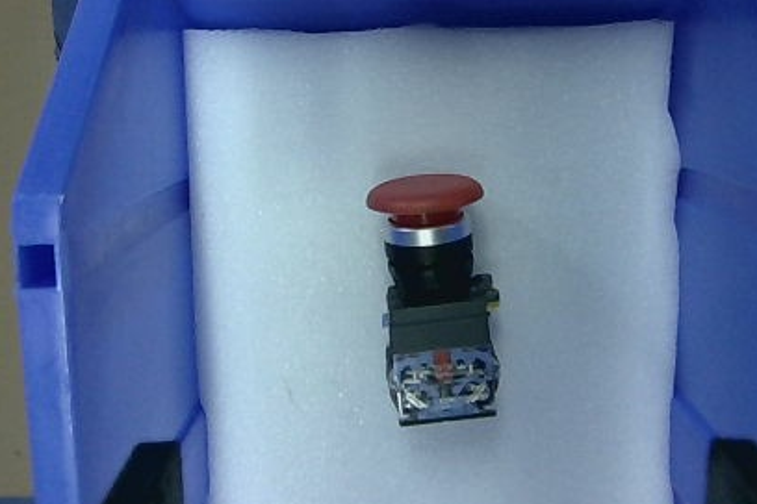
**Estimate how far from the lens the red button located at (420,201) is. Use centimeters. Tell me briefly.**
The range from the camera to the red button located at (420,201) is 27.1 centimeters.

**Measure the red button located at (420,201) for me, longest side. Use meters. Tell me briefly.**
At its longest, the red button located at (420,201) measures roughly 0.035 meters.

